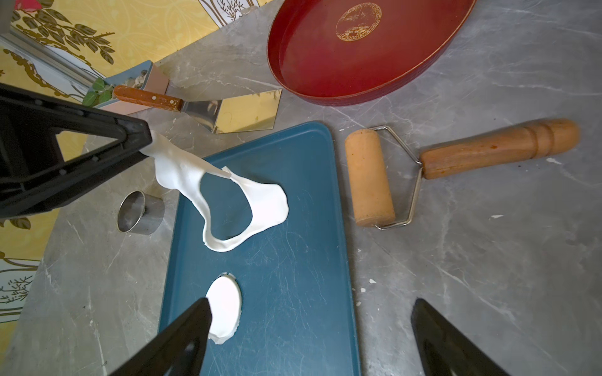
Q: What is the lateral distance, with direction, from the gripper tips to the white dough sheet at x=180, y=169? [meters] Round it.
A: left 0.11
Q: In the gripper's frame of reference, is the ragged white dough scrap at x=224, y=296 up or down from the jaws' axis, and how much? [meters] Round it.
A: down 0.15
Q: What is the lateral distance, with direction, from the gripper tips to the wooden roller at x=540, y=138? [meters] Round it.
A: right 0.19
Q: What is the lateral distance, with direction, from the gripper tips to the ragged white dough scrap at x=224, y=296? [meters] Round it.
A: left 0.11
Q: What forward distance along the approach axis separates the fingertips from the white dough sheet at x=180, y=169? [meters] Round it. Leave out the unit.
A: 0.10
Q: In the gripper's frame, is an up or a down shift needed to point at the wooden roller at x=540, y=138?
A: up
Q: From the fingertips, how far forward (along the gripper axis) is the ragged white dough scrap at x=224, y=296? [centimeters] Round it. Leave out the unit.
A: 12
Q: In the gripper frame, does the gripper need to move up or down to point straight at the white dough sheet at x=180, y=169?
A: up
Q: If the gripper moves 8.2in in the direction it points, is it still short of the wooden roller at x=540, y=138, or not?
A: no
